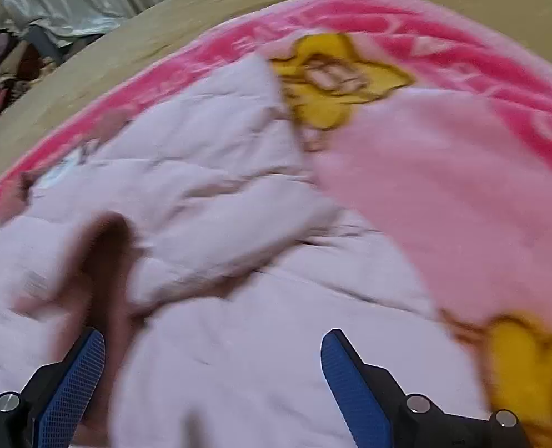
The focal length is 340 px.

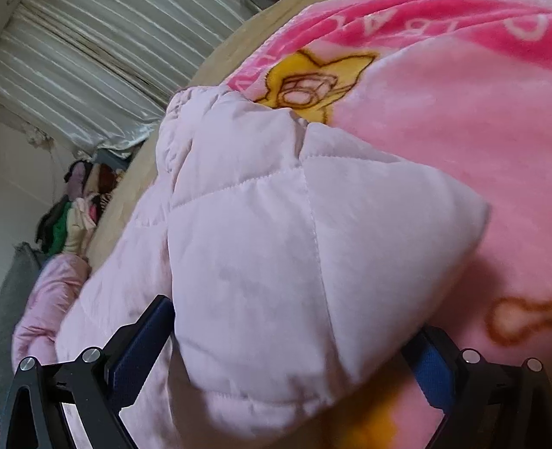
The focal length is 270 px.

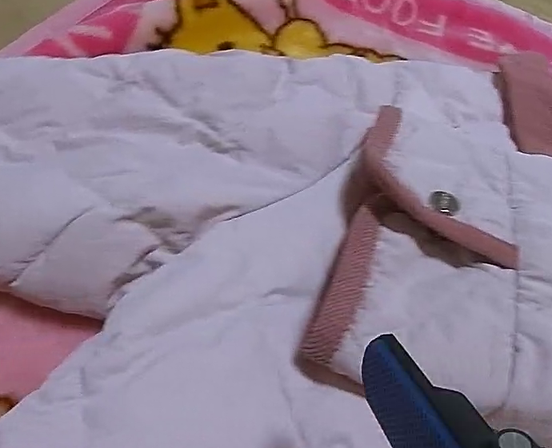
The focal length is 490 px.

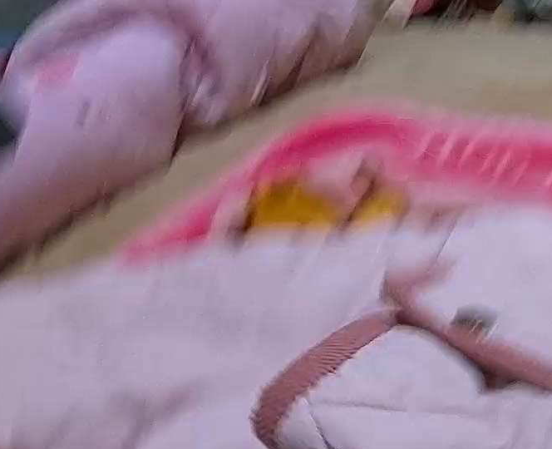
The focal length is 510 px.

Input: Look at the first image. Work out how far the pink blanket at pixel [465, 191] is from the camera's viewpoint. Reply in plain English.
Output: The camera sees the pink blanket at pixel [465, 191] at a depth of 7.9 in.
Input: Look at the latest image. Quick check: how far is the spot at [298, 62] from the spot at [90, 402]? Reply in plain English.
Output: Measured point to point, the spot at [298, 62] and the spot at [90, 402] are 29.6 in apart.
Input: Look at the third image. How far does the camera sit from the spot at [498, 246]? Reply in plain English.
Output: The z-distance from the camera to the spot at [498, 246] is 7.7 in.
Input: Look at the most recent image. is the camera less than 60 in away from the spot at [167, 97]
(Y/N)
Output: Y.
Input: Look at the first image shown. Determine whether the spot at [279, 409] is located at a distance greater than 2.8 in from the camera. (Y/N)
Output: Y.
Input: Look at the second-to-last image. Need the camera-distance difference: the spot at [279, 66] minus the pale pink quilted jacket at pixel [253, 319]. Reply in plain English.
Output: Along the optical axis, the spot at [279, 66] is offset behind the pale pink quilted jacket at pixel [253, 319] by 4.3 in.
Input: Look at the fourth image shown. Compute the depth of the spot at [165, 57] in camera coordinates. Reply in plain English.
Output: The spot at [165, 57] has a depth from the camera of 26.8 in.
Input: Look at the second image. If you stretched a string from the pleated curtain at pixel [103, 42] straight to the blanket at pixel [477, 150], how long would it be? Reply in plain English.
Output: As the crow flies, the pleated curtain at pixel [103, 42] to the blanket at pixel [477, 150] is 105.7 in.
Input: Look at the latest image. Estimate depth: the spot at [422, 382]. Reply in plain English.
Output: In camera coordinates, the spot at [422, 382] has a depth of 5.4 in.
